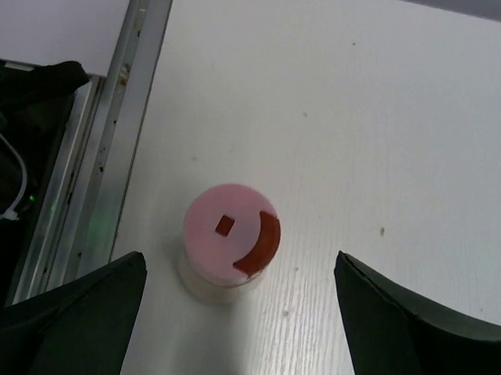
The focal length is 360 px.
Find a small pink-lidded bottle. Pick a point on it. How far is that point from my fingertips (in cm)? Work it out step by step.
Where the fingertips would meet: pixel (240, 256), depth ≈ 14.9 cm
Small pink-lidded bottle: pixel (231, 229), depth ≈ 16.5 cm
Ahead = object depth − fingertip depth = 16.5 − 14.9 = 1.6 cm
Right of the fingertips ≈ -0.5 cm
Down from the fingertips ≈ -1.1 cm
Distance = √(ahead² + right² + down²) = √(1.6² + (-0.5)² + (-1.1)²) = 2.0 cm
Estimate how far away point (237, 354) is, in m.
0.25
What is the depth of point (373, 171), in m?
0.30
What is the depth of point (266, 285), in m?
0.27
